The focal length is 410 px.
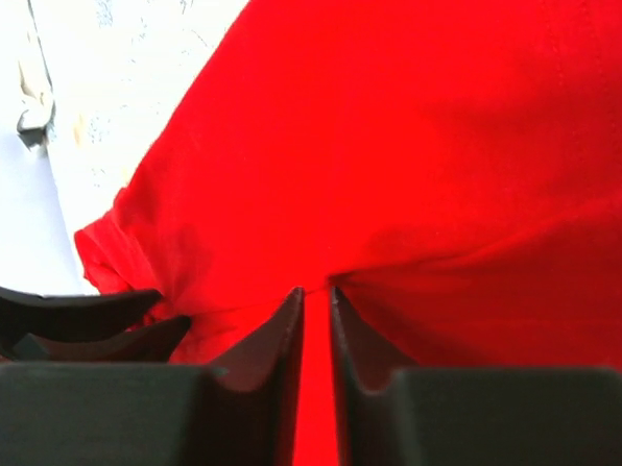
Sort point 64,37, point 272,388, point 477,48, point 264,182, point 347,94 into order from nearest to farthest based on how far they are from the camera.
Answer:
point 272,388, point 477,48, point 347,94, point 264,182, point 64,37

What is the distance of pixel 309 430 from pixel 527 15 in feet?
0.60

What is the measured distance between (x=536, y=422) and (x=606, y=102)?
0.269 ft

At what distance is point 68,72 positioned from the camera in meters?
0.46

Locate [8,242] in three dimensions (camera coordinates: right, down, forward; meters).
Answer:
(-0.499, 0.016, 0.680)

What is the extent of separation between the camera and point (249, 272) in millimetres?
214

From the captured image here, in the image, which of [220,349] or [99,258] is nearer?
[220,349]

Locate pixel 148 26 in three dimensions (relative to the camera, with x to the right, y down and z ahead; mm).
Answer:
(-104, -133, 267)

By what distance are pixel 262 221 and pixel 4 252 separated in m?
0.68

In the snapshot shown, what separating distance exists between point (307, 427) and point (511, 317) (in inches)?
4.88

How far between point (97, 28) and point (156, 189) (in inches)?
6.92

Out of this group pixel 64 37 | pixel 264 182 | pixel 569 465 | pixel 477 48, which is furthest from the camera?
pixel 64 37

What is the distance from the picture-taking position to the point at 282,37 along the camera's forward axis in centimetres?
15.4

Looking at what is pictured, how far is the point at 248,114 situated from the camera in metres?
0.18

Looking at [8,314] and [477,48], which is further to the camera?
[8,314]

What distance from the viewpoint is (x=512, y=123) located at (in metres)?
0.10

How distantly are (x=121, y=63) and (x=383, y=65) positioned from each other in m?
0.27

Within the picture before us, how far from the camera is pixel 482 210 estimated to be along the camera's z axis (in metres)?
0.11

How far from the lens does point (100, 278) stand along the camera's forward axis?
46.8 centimetres

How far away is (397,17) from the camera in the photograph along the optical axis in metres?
0.12

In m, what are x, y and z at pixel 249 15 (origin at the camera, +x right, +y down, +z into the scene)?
(-0.024, -0.085, 0.162)

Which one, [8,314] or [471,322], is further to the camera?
[8,314]

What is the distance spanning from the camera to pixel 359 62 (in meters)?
0.13
